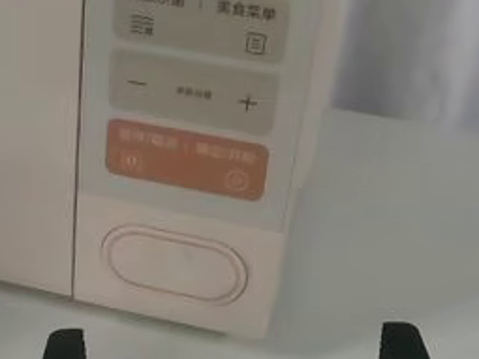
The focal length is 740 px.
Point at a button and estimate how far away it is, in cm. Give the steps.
Pixel: (175, 264)
Endpoints: (102, 250), (246, 278)
Size in pixels = √((246 - 102)² + (278 - 250)²) = 147 px
Real size ≈ 5.7 cm
Distance = focal length · real size / size in pixels = 740 · 5.7 / 147 = 28.7 cm
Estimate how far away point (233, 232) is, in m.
0.274
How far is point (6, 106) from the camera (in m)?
0.274
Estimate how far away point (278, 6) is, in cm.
23.7
